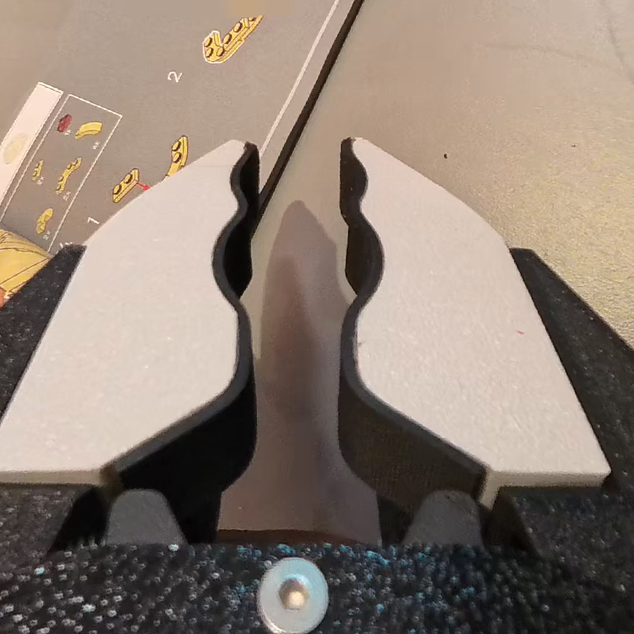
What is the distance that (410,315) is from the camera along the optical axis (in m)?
0.083

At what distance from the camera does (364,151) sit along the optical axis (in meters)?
0.115

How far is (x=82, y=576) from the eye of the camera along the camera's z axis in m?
0.055

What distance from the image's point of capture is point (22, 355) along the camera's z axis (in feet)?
0.252

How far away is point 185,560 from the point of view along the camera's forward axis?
57 millimetres

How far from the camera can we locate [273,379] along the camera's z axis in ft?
0.519

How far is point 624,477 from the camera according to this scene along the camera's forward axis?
0.223 ft

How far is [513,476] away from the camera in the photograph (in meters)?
0.068
